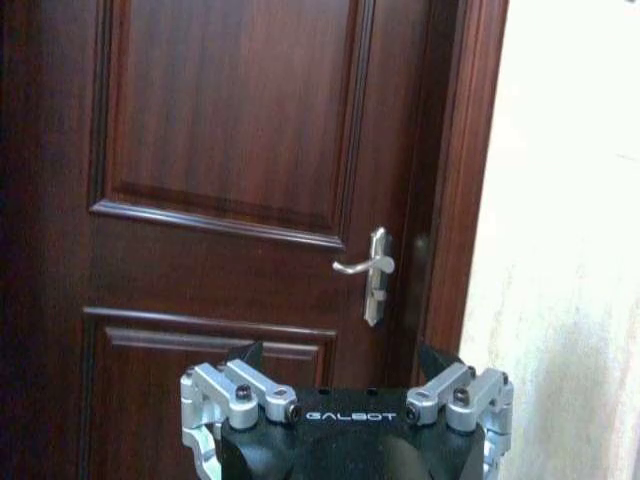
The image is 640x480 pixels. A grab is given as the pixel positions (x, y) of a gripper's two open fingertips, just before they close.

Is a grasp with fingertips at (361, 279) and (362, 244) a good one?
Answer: Yes

